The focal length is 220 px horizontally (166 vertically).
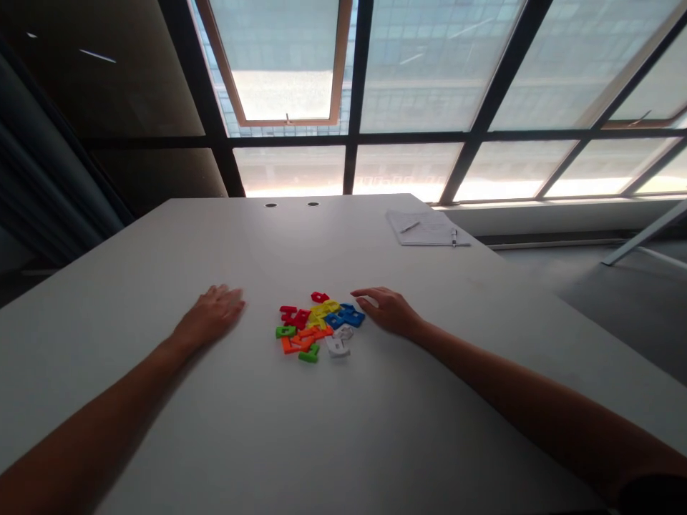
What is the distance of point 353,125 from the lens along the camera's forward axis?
4.446ft

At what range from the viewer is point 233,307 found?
1.409ft

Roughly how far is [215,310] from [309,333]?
18.9 cm

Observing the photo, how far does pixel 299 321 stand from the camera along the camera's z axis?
1.414 feet

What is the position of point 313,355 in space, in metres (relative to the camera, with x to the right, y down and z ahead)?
(-0.052, 0.217, 0.370)

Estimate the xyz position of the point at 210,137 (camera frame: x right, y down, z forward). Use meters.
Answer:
(-0.801, -0.958, 1.251)

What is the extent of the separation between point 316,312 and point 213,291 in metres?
0.235

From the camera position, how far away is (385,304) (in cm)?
41.9

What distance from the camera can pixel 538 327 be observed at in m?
0.479

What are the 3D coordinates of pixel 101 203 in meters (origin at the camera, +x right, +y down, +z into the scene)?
(-1.587, -0.470, 1.284)

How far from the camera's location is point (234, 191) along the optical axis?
1571 mm

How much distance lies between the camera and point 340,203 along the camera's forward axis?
3.438ft

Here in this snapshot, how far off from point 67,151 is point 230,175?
0.846m

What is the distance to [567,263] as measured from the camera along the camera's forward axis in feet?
6.527

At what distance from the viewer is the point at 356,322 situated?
0.438m
